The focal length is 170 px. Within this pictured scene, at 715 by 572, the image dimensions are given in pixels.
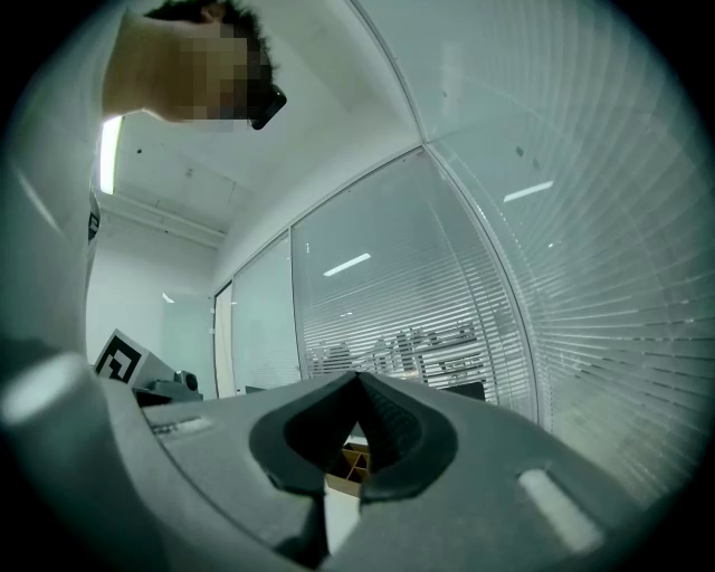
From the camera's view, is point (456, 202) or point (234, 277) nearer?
point (456, 202)

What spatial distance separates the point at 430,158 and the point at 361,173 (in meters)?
0.478

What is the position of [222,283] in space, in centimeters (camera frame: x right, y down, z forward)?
(-194.5, -4.5, 200.8)

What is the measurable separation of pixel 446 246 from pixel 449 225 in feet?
0.375

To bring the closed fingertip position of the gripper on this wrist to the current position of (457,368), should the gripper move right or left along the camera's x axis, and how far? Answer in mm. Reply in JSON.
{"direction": "right", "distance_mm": 420}

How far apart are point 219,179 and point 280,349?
2366 mm

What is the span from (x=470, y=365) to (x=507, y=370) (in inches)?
6.22

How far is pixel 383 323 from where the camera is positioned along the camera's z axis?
0.815 meters

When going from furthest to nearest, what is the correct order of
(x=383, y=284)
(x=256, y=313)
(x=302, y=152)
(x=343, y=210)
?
(x=302, y=152) → (x=256, y=313) → (x=343, y=210) → (x=383, y=284)

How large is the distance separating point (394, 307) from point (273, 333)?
0.982 meters

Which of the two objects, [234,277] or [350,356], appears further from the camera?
[234,277]

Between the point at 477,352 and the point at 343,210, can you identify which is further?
the point at 343,210

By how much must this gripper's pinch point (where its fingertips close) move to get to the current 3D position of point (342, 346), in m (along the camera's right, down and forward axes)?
(-0.089, 0.285, 0.799)

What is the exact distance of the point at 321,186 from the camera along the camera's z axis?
49.47 inches

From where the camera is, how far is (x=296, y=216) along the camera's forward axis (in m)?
1.326

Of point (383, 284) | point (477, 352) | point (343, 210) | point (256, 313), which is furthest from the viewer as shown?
point (256, 313)

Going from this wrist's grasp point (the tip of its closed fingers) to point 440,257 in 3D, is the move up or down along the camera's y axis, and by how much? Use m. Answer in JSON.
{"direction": "up", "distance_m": 0.188}

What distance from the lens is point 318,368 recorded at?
37.55 inches

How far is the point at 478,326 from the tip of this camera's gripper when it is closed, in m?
0.717

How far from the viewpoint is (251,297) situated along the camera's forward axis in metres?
1.485

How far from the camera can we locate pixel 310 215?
1.265m

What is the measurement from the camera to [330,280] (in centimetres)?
102.9

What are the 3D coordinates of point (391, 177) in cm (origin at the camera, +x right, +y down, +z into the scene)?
(20.3, -69.7, 95.3)

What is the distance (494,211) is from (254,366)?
1.998m

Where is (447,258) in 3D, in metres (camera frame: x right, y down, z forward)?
(0.405, -0.128, 0.720)

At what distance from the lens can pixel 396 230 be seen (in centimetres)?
87.5

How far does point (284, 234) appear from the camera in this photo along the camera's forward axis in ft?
4.513
